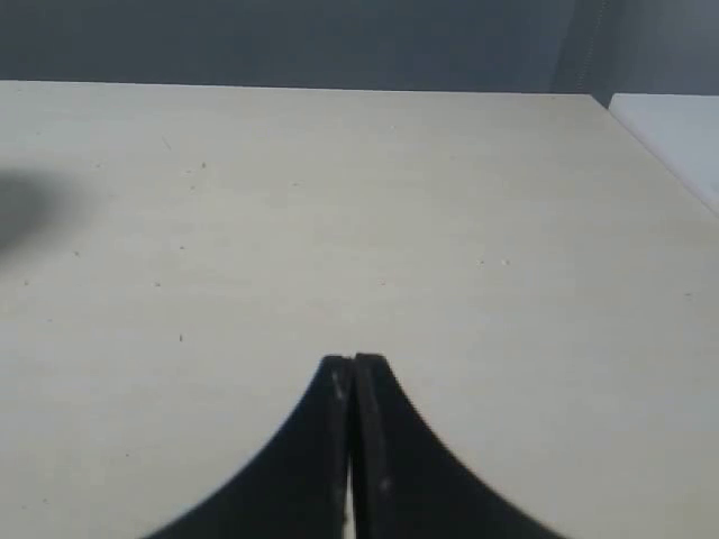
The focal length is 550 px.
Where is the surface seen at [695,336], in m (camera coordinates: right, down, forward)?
(0.221, 0.058, 0.365)

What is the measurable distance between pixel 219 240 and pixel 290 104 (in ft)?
0.80

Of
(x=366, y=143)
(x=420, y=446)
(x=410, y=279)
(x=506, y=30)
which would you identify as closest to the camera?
(x=420, y=446)

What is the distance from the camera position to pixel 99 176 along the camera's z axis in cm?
46.6

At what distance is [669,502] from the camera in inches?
10.74

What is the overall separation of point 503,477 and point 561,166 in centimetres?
33.9

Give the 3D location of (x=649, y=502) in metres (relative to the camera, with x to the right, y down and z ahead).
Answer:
(0.142, 0.125, 0.272)

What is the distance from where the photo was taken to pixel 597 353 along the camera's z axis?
347 mm

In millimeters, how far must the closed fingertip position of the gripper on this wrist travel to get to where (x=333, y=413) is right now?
31

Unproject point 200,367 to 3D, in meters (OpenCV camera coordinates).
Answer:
(-0.090, 0.069, 0.317)

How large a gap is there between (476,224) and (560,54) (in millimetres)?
622

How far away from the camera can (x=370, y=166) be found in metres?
0.51

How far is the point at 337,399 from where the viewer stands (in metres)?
0.10

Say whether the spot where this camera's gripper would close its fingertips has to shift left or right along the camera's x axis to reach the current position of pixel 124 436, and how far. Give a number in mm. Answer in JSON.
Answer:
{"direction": "left", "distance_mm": 117}

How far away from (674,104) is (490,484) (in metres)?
0.55

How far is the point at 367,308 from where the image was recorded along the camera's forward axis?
0.36m

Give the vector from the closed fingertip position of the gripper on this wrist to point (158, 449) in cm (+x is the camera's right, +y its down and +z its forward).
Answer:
(-9.8, 6.9, 15.6)

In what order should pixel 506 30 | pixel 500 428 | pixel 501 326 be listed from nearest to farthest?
pixel 500 428 → pixel 501 326 → pixel 506 30

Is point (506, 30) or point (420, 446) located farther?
point (506, 30)

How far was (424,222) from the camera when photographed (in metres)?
0.44

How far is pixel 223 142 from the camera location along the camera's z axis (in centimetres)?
52.7

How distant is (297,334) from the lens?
1.122ft

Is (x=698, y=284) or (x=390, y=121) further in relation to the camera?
(x=390, y=121)

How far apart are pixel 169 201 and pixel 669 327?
0.38 metres

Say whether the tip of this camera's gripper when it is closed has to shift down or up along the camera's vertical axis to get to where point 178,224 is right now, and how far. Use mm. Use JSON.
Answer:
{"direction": "up", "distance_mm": 49}

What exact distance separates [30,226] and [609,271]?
426mm

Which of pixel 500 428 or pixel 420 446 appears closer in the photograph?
pixel 420 446
